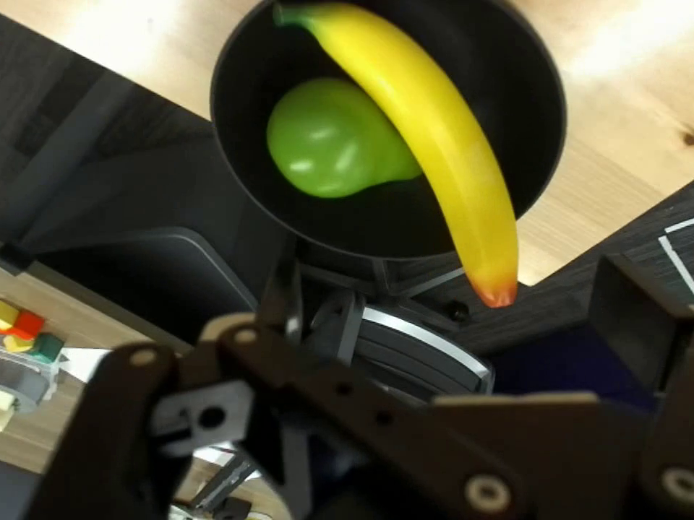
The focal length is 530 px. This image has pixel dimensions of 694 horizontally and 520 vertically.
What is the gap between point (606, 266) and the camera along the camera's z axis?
5.80 inches

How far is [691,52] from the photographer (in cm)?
27.1

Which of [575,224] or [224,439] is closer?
[224,439]

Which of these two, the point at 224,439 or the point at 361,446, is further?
the point at 224,439

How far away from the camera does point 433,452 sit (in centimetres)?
7.4

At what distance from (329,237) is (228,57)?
0.119 metres

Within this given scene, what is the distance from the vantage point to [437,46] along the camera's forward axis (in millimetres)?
290

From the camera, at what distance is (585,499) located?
0.074 metres

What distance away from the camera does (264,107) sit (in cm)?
30.1

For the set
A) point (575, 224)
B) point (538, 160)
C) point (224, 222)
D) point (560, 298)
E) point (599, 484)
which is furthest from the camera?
point (560, 298)

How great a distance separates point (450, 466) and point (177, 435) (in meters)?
0.057

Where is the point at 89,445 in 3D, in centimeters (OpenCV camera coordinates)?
(-4.0, 2.9, 8.3)

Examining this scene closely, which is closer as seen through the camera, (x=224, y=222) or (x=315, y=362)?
(x=315, y=362)

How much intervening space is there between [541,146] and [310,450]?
0.733 feet

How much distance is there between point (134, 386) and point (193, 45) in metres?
0.272

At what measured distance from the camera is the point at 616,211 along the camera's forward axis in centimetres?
35.0

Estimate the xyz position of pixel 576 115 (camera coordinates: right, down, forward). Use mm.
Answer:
(135, -85, 308)

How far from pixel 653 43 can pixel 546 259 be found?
0.542ft

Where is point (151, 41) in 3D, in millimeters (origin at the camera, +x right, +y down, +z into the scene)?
(-116, -130, 321)

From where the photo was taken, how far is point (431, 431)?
0.078m

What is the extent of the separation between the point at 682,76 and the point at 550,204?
10.6 centimetres

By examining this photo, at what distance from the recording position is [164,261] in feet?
3.944

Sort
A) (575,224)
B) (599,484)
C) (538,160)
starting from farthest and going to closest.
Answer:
1. (575,224)
2. (538,160)
3. (599,484)
